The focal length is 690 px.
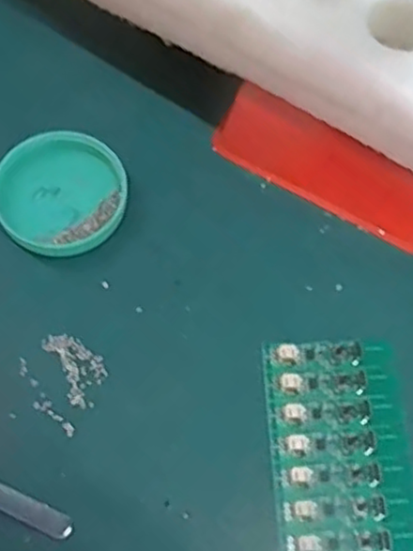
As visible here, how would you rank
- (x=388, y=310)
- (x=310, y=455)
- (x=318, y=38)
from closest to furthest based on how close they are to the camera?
(x=318, y=38) < (x=310, y=455) < (x=388, y=310)

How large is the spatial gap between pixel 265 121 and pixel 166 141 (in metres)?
0.055

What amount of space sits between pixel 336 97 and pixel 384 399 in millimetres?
138

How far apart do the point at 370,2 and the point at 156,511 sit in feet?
0.755

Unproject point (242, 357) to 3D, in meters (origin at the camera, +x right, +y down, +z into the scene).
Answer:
(0.017, 0.039, 0.326)

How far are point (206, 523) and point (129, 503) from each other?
3.4cm

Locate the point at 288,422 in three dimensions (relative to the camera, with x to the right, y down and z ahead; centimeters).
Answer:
(3.7, 6.7, 31.2)

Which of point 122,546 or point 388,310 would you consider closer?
point 122,546

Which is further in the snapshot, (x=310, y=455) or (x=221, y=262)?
(x=221, y=262)

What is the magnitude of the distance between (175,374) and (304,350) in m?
0.062

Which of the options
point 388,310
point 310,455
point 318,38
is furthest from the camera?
point 388,310

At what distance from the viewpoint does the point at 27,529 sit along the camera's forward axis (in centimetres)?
28.9

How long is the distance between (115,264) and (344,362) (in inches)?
4.75

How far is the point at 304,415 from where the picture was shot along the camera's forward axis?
12.28 inches

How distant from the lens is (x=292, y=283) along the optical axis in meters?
0.343

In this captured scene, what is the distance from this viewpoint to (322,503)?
0.299m

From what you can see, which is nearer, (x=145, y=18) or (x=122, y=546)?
(x=122, y=546)

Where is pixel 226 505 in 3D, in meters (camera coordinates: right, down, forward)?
(0.009, 0.100, 0.299)

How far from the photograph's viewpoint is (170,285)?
1.111 feet

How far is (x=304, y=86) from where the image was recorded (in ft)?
0.970

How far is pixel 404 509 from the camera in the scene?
29.9 cm

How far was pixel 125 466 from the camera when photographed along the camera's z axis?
11.99 inches

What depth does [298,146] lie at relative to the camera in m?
0.353
